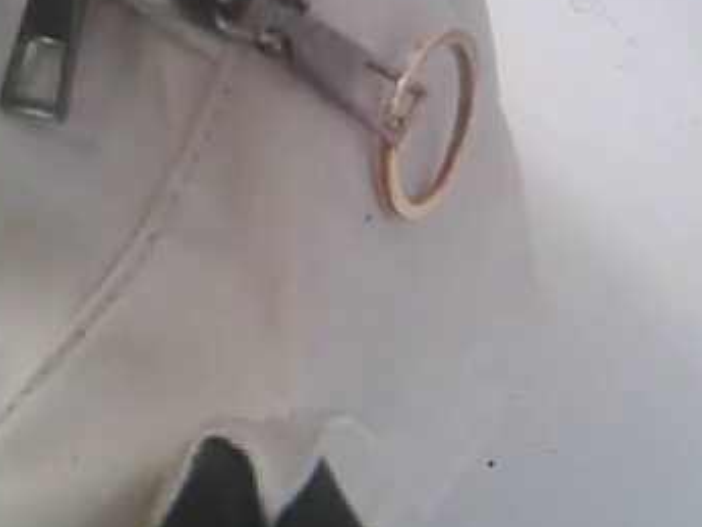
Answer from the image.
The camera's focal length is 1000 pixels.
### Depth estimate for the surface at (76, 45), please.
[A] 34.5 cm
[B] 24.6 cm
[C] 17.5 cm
C

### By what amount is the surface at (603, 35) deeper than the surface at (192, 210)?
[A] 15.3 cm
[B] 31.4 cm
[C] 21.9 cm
C

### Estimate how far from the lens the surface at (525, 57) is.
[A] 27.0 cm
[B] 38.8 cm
B

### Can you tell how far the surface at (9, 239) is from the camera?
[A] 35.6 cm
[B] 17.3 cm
B

